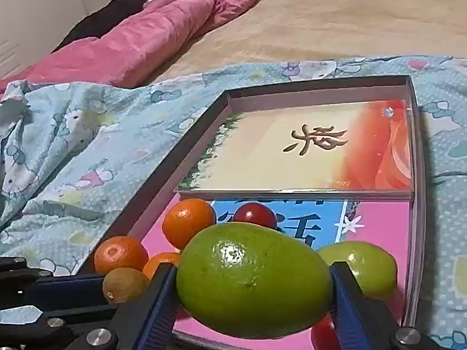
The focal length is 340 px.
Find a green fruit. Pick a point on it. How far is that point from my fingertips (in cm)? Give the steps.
Where the fingertips would meet: pixel (257, 275), depth ≈ 12.9 cm
Green fruit: pixel (252, 280), depth ≈ 9.6 cm
Ahead = object depth − fingertip depth = 9.6 − 12.9 = -3.3 cm
Right of the fingertips ≈ -0.2 cm
Down from the fingertips ≈ -0.8 cm
Distance = √(ahead² + right² + down²) = √((-3.3)² + (-0.2)² + (-0.8)²) = 3.4 cm
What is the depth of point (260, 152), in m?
0.319
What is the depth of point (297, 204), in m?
0.262
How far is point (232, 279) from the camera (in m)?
0.097
